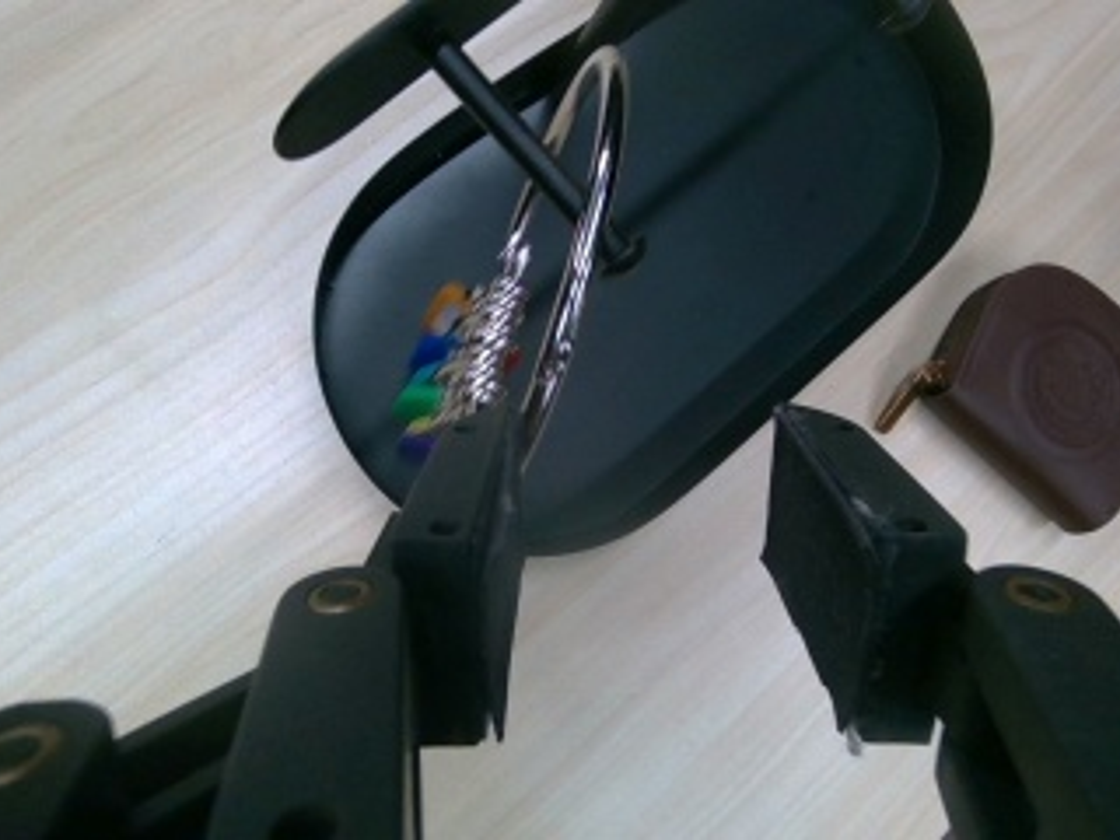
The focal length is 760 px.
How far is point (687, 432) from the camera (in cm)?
30.2
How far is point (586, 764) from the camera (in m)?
0.289
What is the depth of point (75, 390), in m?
0.248
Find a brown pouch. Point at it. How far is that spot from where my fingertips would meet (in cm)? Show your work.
Where the fingertips would meet: pixel (639, 470), depth ≈ 11.4 cm
Brown pouch: pixel (1044, 376), depth ≈ 31.6 cm
Forward = object depth − fingertip depth = 31.6 − 11.4 = 20.2 cm
Right of the fingertips ≈ 18.7 cm
Down from the fingertips ≈ -2.6 cm
Distance = √(forward² + right² + down²) = √(20.2² + 18.7² + (-2.6)²) = 27.6 cm
